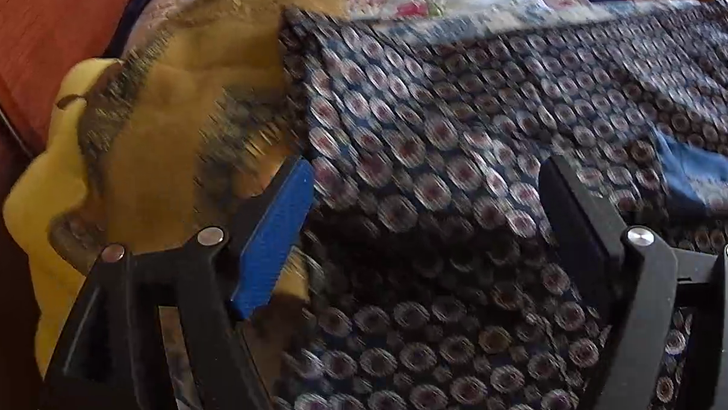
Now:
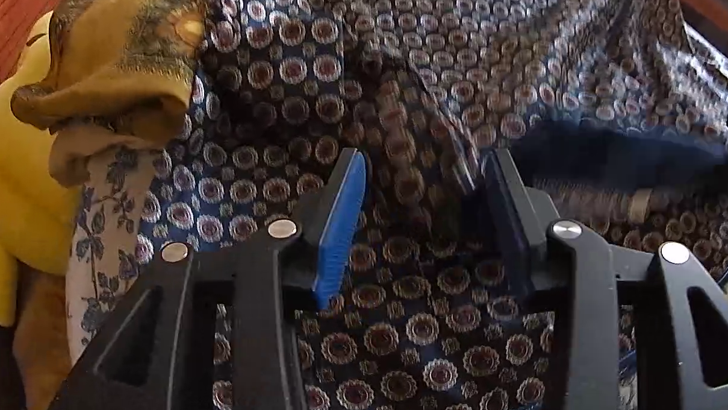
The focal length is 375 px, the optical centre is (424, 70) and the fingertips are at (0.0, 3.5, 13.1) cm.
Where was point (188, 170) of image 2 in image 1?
[310, 353]
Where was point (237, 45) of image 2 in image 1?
[356, 193]
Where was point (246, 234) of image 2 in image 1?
out of view
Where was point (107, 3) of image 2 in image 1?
[153, 125]
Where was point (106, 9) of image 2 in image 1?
[153, 137]
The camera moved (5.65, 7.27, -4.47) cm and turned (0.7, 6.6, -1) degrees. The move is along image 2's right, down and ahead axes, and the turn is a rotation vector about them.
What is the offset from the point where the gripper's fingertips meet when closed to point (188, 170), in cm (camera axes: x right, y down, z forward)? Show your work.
Match in image 1: (310, 353)
Lens distortion: too large to triangulate
Depth ~ 16.2 cm
Right of the camera ~ -12.3 cm
Down from the camera ~ 5.2 cm
From the fingertips = (right, down, depth) - fingertips = (-12.3, 5.2, 16.2) - (0.0, 3.5, 13.1) = (-12.3, 1.7, 3.1) cm
Between the fingers? no
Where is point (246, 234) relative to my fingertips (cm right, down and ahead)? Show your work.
Match in image 1: out of view, so can't triangulate
Depth ~ 15.3 cm
Right of the camera ~ -8.6 cm
Down from the camera ~ 7.9 cm
From the fingertips = (right, down, depth) - fingertips = (-8.6, 7.9, 15.3) - (0.0, 3.5, 13.1) = (-8.6, 4.4, 2.2) cm
Between the fingers? no
